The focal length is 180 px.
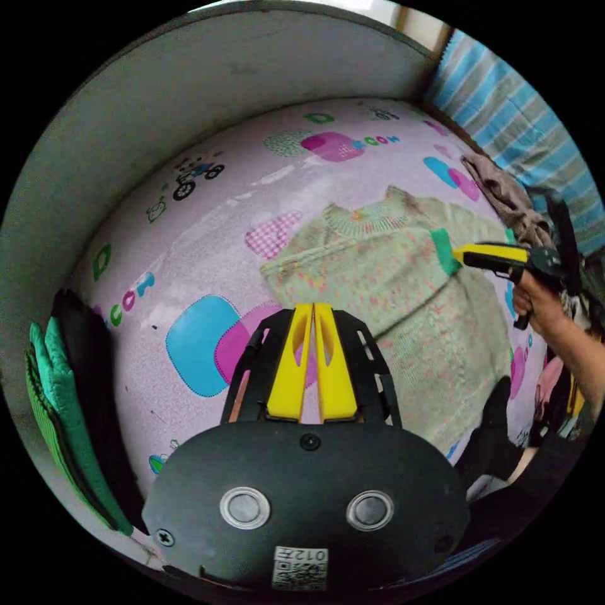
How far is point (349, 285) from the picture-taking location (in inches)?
8.63

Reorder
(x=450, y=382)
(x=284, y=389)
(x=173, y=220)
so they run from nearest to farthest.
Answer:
(x=284, y=389), (x=450, y=382), (x=173, y=220)

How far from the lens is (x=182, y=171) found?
0.26 meters

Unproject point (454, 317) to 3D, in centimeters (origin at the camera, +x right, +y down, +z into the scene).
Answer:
(22.9, 1.5, 21.2)

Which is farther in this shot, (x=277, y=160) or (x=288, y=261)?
(x=277, y=160)

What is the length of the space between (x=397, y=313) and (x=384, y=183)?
0.796ft

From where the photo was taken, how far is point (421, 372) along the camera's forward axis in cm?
19.8

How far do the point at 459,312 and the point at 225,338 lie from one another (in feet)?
1.12

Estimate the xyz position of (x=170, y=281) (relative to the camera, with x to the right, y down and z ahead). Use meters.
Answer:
(-0.200, -0.040, 0.221)

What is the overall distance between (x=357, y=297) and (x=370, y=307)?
20 millimetres

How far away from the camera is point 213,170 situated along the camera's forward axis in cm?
26.0

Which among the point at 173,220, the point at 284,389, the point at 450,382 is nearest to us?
the point at 284,389

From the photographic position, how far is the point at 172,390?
0.645ft

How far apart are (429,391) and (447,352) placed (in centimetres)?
6.2

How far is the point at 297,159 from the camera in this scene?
263mm

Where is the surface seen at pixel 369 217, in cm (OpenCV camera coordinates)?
(10.2, -13.9, 24.2)

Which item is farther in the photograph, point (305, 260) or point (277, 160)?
point (277, 160)

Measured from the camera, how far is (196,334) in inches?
8.27

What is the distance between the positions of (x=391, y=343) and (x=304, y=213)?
216 millimetres

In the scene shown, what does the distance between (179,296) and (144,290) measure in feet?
0.27

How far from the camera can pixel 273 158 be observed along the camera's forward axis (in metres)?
0.26

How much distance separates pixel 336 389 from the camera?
0.07 m
